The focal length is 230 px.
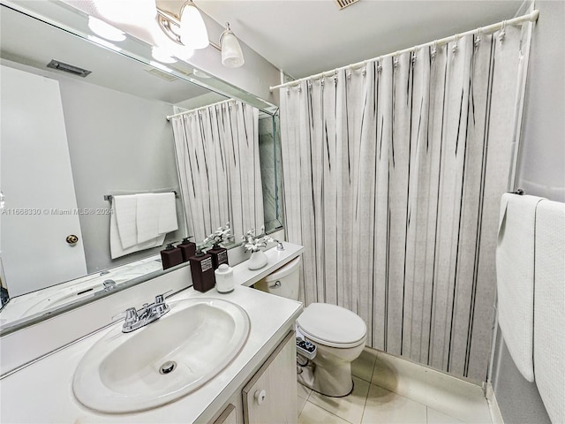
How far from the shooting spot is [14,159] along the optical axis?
0.64 meters

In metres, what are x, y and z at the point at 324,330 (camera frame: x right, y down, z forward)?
(0.25, 0.71, 1.35)

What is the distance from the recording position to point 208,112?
1.27 meters

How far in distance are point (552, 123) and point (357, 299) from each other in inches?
54.1

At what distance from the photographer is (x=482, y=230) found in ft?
4.17

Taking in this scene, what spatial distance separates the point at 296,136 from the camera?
173cm

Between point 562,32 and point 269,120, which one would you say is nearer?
point 562,32

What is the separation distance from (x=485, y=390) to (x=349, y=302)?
91 cm

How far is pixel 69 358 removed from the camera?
0.67 meters

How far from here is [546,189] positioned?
0.87 m

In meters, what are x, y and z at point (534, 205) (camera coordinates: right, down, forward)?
(0.81, -0.02, 0.72)

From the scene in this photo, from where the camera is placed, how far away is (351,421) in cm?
127

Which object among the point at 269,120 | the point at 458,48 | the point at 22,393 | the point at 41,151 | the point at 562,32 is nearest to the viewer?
the point at 22,393

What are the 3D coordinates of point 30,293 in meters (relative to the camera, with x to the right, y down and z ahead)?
(-0.76, 0.25, 0.68)

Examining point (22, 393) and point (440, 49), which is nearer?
point (22, 393)

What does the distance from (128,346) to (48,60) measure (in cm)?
94

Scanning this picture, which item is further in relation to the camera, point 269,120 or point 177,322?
point 269,120

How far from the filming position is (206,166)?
126 centimetres

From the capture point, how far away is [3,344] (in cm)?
61

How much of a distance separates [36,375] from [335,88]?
1914mm

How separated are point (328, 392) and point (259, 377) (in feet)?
3.27

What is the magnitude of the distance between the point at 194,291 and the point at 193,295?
0.11 ft

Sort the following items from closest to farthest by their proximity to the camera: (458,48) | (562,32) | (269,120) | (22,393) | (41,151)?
(22,393) < (41,151) < (562,32) < (458,48) < (269,120)
